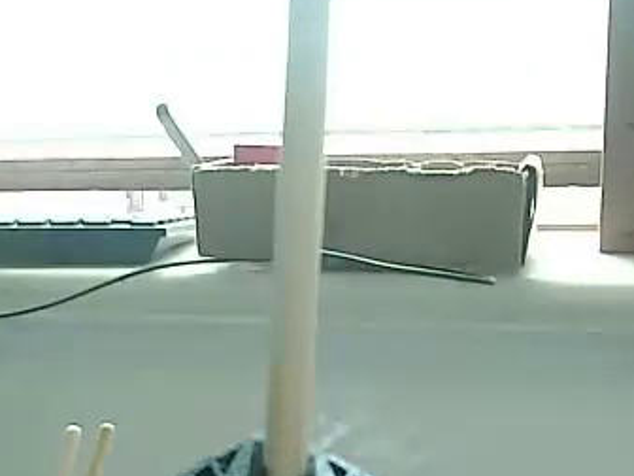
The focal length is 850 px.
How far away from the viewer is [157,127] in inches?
35.66

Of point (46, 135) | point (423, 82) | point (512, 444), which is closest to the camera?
point (512, 444)

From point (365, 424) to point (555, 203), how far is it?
0.361 meters

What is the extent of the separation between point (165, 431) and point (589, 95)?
513 millimetres

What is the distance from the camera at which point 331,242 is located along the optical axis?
461 mm

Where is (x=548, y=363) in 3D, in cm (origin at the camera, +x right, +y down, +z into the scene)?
(12.5, 6.8, 45.2)

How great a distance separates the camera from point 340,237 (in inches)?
18.06

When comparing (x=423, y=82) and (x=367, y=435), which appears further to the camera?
(x=423, y=82)

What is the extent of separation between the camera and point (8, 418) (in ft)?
1.773

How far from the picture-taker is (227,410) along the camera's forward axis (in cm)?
50.4

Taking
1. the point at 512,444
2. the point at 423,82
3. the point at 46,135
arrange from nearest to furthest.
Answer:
the point at 512,444
the point at 423,82
the point at 46,135

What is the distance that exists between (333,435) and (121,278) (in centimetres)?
15.1

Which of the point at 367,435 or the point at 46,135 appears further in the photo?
the point at 46,135

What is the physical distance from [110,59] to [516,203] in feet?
1.883

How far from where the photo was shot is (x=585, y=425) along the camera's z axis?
1.493 feet

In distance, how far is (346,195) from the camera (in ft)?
1.481

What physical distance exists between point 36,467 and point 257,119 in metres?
0.448

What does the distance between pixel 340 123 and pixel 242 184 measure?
404 millimetres

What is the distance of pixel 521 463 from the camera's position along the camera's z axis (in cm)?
46.9

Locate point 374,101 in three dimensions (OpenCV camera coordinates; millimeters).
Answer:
(57, -134, 846)

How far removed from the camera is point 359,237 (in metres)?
0.456

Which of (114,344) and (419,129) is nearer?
(114,344)

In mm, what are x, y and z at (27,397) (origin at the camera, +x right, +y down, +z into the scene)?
(-182, 100, 534)
